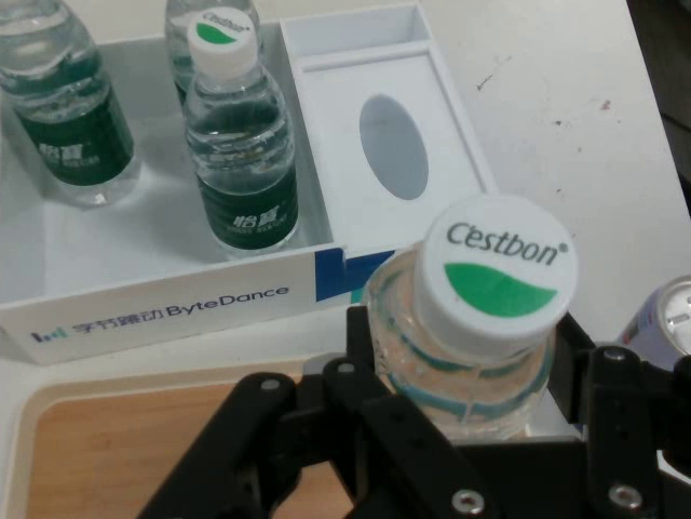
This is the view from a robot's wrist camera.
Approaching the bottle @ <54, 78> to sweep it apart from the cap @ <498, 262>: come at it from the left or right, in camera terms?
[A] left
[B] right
[B]
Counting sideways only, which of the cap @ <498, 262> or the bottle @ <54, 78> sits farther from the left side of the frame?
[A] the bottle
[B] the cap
[B]
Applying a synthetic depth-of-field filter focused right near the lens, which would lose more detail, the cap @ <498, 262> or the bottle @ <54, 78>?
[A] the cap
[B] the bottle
[B]
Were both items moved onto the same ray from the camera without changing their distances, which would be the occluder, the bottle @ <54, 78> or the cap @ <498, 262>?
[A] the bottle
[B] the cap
[B]
